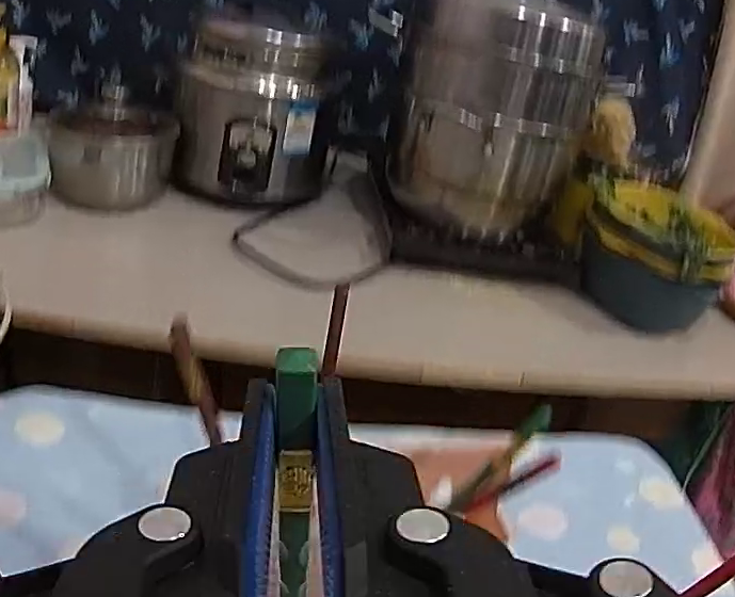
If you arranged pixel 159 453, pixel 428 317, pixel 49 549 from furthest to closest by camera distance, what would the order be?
pixel 428 317, pixel 159 453, pixel 49 549

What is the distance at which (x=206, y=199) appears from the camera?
91.9 cm

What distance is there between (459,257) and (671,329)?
1.055 ft

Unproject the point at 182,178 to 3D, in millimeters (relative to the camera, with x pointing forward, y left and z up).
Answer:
(903, 264, 170)

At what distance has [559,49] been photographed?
0.740 m

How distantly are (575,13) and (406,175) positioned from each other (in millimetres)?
319

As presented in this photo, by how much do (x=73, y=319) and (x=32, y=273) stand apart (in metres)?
0.101

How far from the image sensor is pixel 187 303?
681mm

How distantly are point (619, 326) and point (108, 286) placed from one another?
647 mm

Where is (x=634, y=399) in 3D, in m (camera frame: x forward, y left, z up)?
(0.894, -0.389, -0.152)

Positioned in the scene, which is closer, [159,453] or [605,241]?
[159,453]

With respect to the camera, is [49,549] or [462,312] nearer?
[49,549]

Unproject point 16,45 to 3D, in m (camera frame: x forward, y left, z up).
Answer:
(0.925, 0.585, 0.417)

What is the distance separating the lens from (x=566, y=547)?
524 mm

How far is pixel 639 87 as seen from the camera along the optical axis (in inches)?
42.51

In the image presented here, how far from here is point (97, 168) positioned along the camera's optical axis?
0.785 meters

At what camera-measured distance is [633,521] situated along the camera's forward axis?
56.3cm

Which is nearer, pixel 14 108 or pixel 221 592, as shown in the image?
pixel 221 592

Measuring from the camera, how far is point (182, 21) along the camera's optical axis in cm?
102.6

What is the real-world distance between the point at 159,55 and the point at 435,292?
66.0 centimetres

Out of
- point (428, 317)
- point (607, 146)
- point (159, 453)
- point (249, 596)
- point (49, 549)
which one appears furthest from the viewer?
point (607, 146)

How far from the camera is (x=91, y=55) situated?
1.060 meters

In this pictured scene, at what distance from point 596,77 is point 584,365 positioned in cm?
37.3
